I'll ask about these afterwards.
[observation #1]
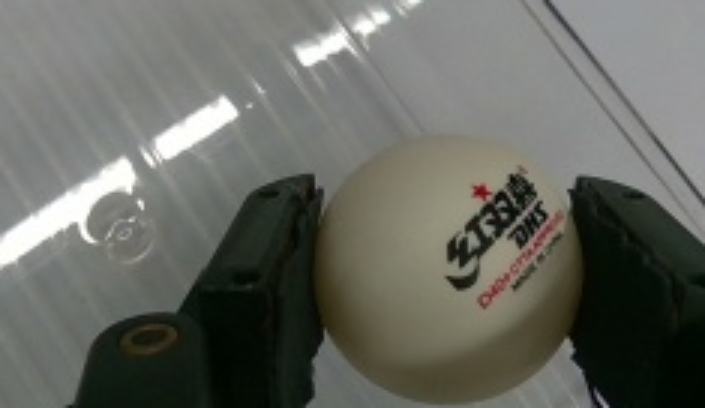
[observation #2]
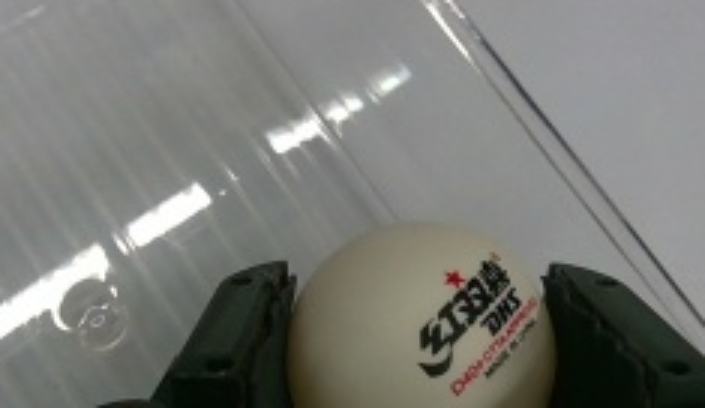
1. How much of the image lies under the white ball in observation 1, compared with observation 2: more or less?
More
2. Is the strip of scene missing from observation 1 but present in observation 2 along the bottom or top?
Top
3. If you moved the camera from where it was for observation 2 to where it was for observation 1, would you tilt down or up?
Down
